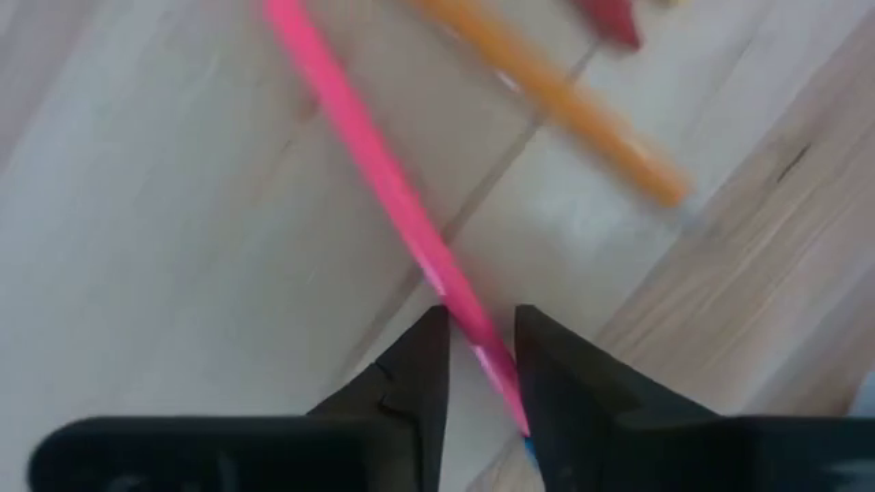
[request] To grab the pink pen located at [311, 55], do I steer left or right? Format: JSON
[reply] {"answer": "left"}
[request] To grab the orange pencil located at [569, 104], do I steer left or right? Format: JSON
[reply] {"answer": "right"}
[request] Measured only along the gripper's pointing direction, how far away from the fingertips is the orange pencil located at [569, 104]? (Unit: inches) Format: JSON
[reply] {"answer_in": 0.4}
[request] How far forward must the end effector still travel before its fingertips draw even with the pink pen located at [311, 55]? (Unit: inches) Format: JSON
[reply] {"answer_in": 0.4}
